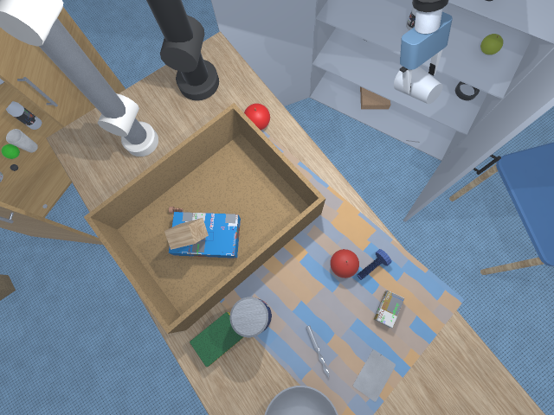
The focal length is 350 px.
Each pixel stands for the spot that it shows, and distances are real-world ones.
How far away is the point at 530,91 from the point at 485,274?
3.176 feet

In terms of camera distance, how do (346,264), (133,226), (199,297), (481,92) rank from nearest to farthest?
(346,264), (199,297), (133,226), (481,92)

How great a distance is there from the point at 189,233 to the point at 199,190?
177 mm

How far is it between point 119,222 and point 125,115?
0.245 metres

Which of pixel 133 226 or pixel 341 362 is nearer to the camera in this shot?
pixel 341 362

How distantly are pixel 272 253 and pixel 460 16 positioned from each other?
4.277ft

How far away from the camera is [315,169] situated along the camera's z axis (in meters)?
0.865

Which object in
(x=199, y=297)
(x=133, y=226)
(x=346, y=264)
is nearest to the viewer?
(x=346, y=264)

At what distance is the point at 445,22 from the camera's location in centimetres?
69.8

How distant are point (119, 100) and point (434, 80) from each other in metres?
0.683

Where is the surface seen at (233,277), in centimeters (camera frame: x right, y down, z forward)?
(-8.5, 13.7, 68.4)

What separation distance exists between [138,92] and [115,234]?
399 millimetres

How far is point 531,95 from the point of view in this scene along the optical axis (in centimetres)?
93.2

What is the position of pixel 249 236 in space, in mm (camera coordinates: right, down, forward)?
(-63, 67, 822)

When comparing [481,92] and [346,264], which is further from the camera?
[481,92]

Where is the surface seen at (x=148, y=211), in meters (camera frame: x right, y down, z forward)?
(-0.309, 0.009, 0.850)

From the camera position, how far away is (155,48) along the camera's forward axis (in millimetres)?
2130

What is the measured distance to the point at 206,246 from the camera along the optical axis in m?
0.780

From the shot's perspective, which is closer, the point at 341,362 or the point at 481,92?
the point at 341,362

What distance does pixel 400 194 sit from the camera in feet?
5.929

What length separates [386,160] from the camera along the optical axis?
6.113 feet

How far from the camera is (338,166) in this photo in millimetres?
1866

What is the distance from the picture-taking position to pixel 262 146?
0.806 m
